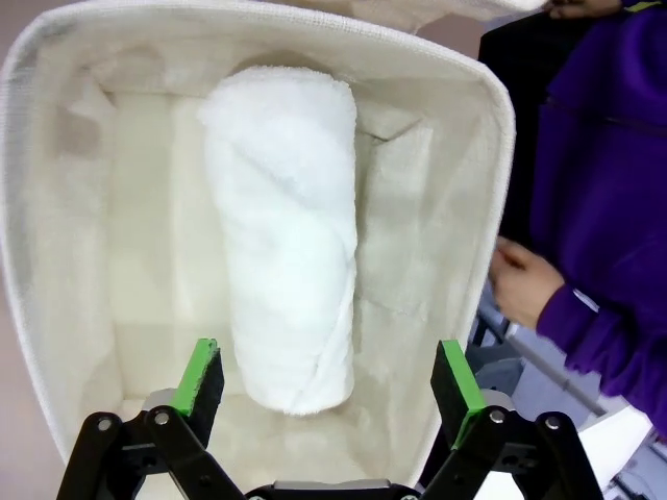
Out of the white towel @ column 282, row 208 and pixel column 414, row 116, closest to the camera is the white towel @ column 282, row 208.
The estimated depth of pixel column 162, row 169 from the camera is 22.8cm.
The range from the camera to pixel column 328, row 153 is 18.0cm.
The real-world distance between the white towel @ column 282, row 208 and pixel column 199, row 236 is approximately 9.6cm.
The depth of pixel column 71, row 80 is 13.8cm.
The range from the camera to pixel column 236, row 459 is 25.0cm.
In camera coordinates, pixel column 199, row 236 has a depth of 25.3cm.
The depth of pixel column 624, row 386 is 32.5cm.
